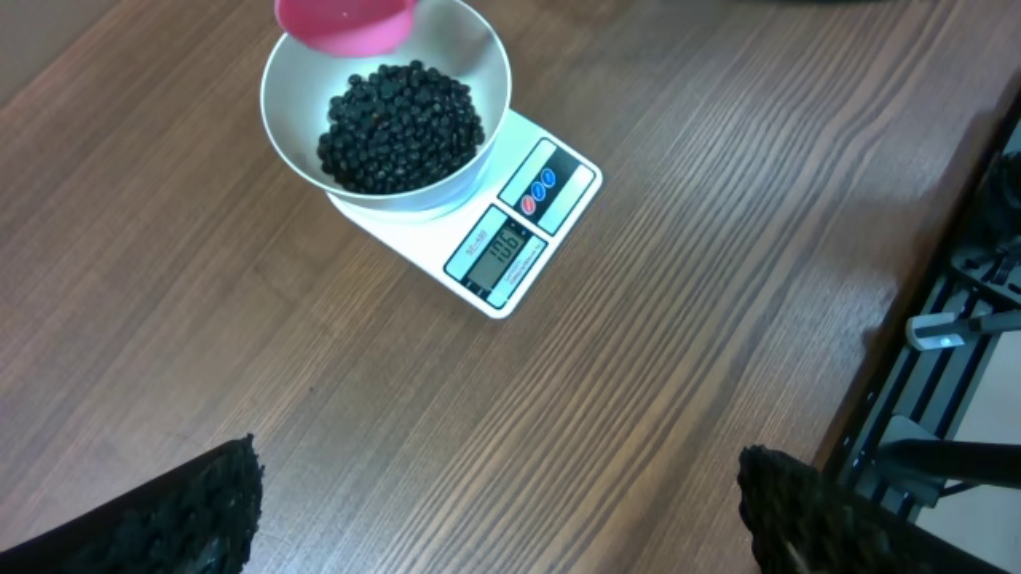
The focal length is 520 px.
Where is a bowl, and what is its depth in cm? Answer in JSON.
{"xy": [455, 45], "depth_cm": 39.1}
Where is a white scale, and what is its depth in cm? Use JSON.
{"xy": [484, 246], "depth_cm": 40.2}
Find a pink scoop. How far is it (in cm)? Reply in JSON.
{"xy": [353, 29], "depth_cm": 29.8}
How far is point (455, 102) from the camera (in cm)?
40.4
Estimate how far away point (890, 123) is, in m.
0.459
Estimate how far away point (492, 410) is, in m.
0.393
